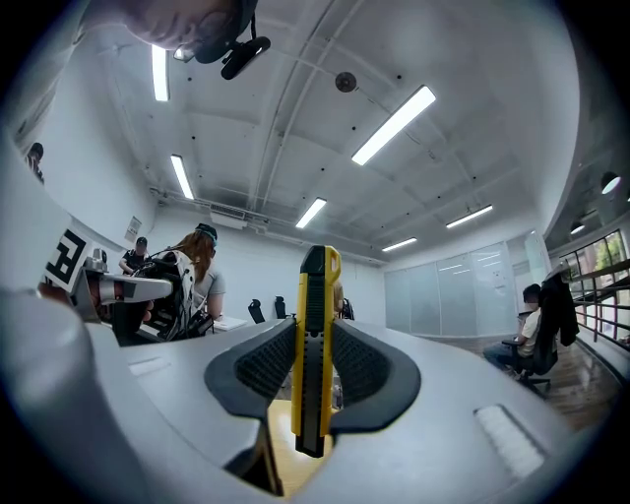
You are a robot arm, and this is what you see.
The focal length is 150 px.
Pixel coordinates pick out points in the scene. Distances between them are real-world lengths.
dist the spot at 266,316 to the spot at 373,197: 3.67 metres
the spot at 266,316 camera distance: 3.31 metres
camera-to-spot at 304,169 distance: 2.52 metres
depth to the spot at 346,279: 4.40 metres
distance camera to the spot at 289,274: 3.83 metres
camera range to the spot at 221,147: 2.02 metres
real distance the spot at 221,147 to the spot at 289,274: 3.16 metres
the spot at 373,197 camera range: 2.97 metres
